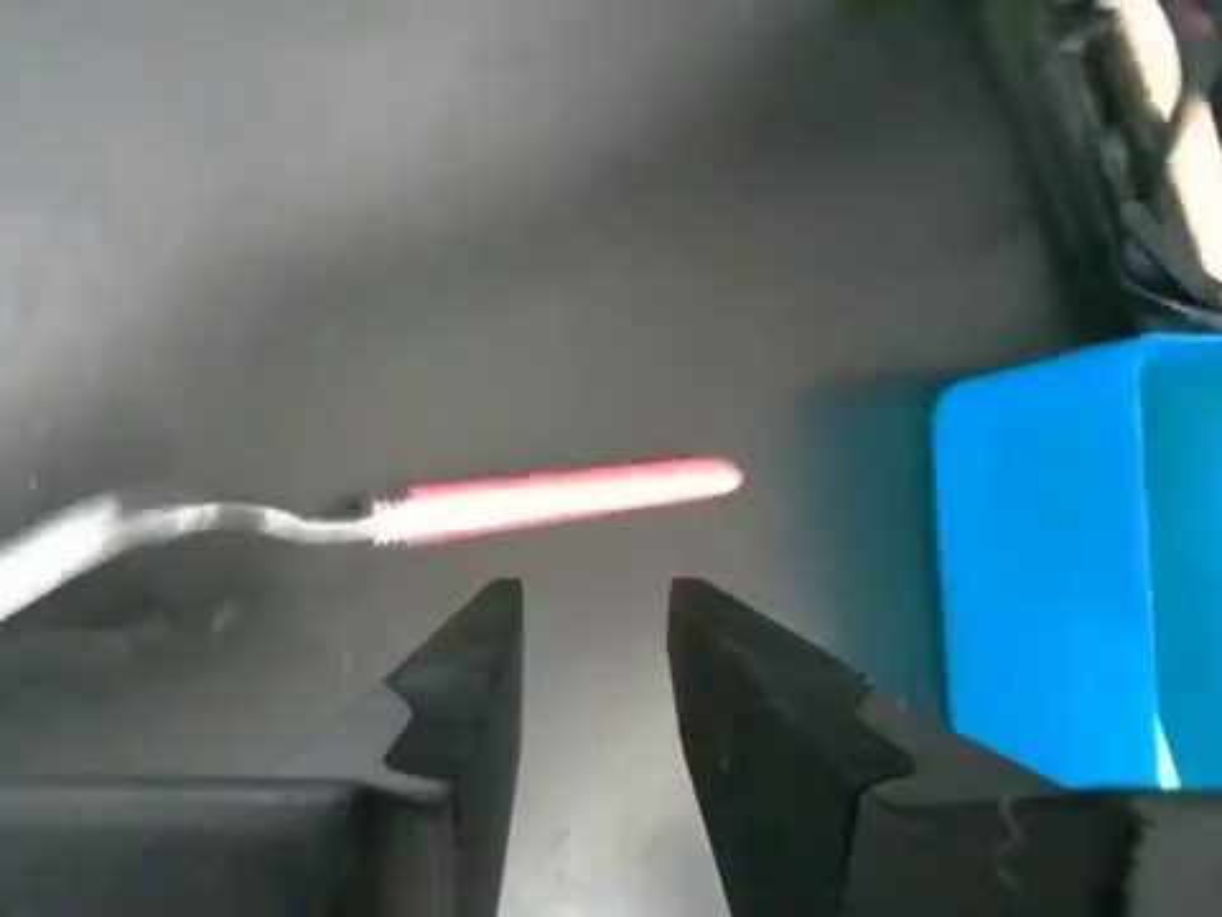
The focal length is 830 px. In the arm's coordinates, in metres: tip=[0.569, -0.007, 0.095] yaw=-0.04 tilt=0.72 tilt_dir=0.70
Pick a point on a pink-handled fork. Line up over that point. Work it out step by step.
Pink-handled fork: pixel (385, 518)
Where the gripper would land: (354, 591)
Error right in the picture ≈ 0.006 m
Error up in the picture ≈ 0.015 m
Picture right, in the arm's axes = (cos(yaw), sin(yaw)) = (cos(-0.04), sin(-0.04)) = (0.999, -0.040)
Picture up, in the arm's axes = (-sin(yaw), cos(yaw)) = (0.040, 0.999)
Move = error right * picture right + error up * picture up = 0.006 * (0.999, -0.040) + 0.015 * (0.040, 0.999) = (0.007, 0.015) m
Goal = tip + move = (0.569, -0.007) + (0.007, 0.015) = (0.576, 0.008) m
Distance to move = sqrt(0.007^2 + 0.015^2) = 0.017 m
Already lined up (within 0.02 m)? 0.017 < 0.02, so yes
